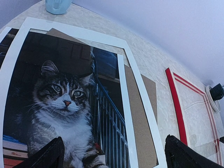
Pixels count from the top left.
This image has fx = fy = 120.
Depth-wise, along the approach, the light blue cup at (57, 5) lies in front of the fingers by 257 millimeters.
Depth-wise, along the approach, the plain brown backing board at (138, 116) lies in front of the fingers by 122 millimeters.
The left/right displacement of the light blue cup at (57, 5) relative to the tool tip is 141 millimeters left.
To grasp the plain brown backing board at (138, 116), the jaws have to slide right.
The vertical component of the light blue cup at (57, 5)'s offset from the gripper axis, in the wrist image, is 159 millimeters up.
